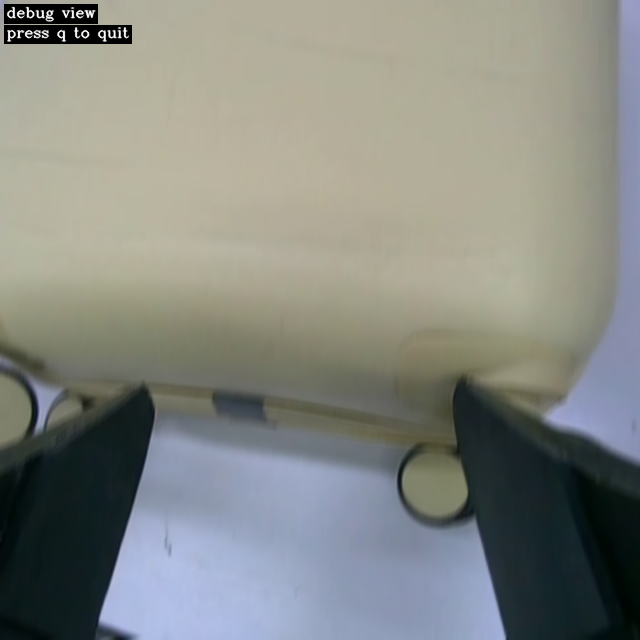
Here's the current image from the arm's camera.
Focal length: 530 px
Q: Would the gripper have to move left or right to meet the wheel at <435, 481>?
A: right
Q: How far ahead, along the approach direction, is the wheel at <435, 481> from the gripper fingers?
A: 6.0 centimetres
